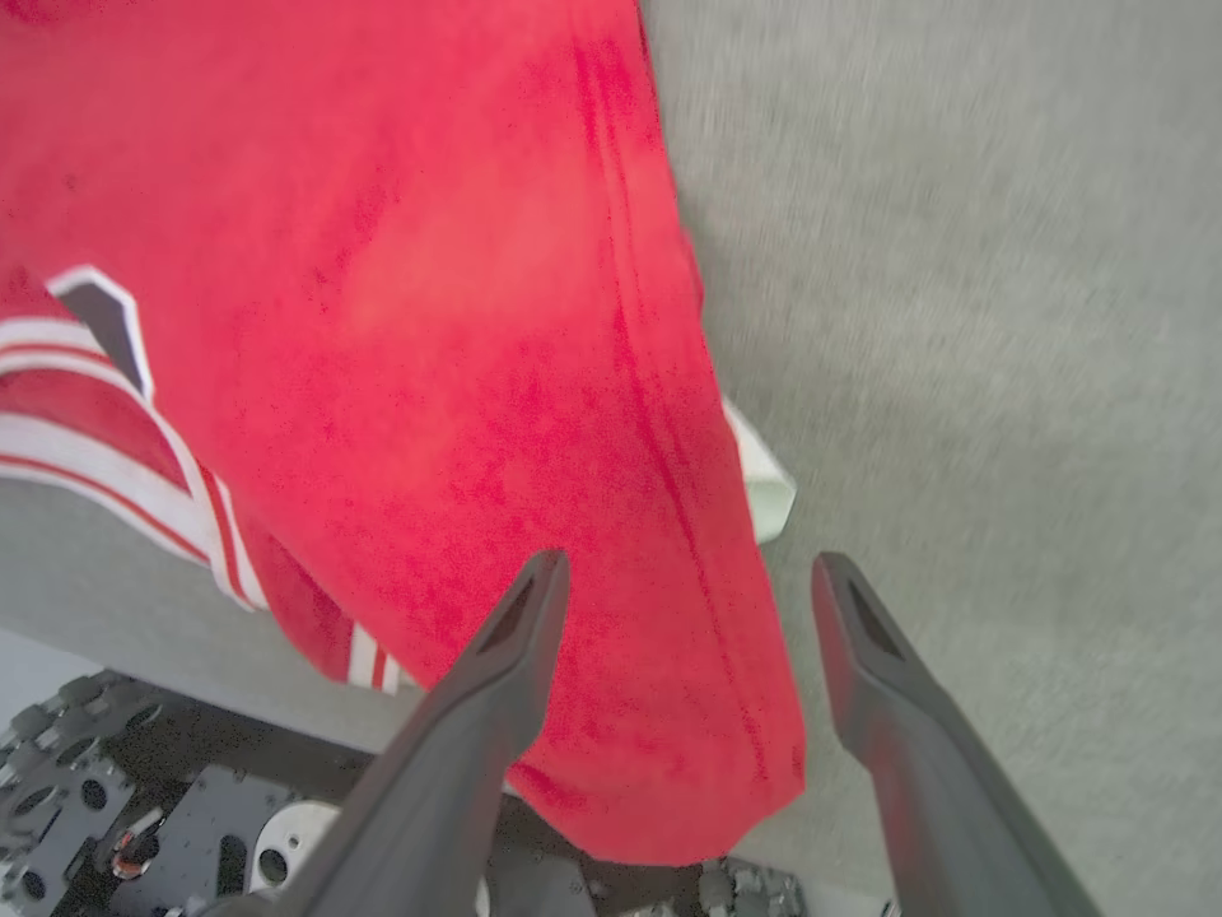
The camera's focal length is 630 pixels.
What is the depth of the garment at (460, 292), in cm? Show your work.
Real span ≈ 15.3 cm
Endpoints: (232, 488), (657, 124)
Span in pixels = √((657 - 232)² + (488 - 124)²) = 560 px
Depth = focal length · real span / span in pixels = 630 · 15.3 / 560 = 17.2 cm
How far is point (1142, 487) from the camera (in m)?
0.156
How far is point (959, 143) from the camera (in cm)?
15.6
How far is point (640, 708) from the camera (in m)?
0.170
